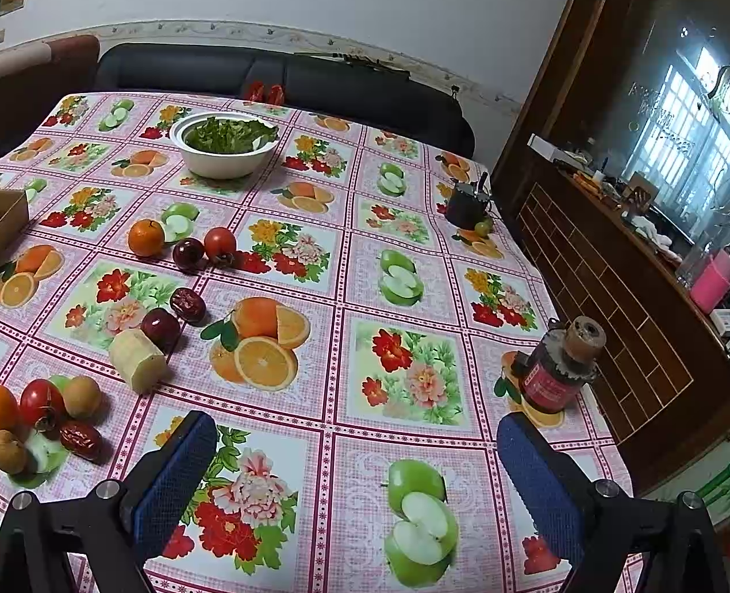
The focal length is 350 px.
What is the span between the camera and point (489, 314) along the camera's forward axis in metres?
0.364

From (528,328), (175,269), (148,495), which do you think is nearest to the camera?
(148,495)

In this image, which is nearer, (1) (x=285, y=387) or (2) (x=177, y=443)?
(2) (x=177, y=443)

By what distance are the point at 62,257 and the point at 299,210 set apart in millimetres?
271

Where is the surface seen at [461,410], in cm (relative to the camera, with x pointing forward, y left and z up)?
(26.3, -7.7, -8.9)

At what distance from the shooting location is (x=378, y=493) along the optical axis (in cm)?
19.2

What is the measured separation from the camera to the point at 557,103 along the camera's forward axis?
3.758 feet

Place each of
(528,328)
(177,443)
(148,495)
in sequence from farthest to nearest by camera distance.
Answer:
(528,328)
(177,443)
(148,495)

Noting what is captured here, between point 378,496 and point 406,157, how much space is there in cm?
54.6

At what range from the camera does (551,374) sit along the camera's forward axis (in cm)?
25.8

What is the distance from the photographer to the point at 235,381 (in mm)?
225

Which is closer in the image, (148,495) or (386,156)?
(148,495)

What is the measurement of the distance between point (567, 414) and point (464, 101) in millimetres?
1659

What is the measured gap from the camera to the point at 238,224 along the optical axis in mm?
357

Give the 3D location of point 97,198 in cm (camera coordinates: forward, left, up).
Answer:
(31.8, 31.3, 12.1)

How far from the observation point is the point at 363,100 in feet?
4.411

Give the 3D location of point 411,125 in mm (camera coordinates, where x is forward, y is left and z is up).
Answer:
(1416, -205, 750)

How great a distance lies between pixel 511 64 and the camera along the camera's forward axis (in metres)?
1.440

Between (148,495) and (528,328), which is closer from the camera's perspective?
(148,495)

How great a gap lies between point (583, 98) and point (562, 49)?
0.312 meters

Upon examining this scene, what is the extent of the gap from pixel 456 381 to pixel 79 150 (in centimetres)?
60.8

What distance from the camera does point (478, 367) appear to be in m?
0.302

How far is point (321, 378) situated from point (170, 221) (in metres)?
0.235
